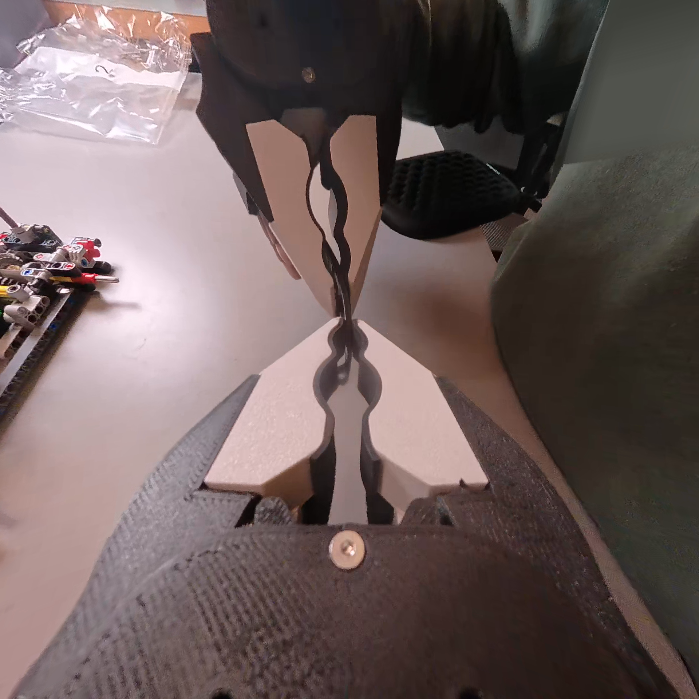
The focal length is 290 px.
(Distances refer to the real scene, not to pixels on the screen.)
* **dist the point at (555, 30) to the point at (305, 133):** 23.6 cm
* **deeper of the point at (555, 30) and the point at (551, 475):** The point at (555, 30)
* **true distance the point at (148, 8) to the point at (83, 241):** 47.9 cm
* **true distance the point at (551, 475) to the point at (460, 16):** 34.9 cm
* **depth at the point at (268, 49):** 12.1 cm
